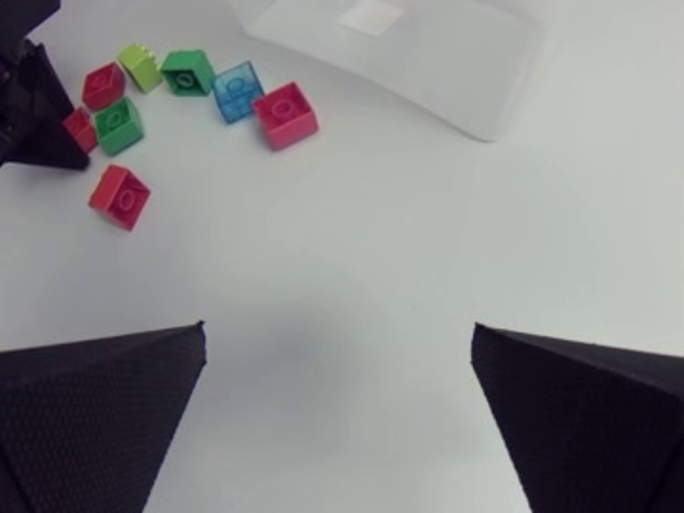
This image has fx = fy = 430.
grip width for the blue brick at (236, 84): 3.2 centimetres
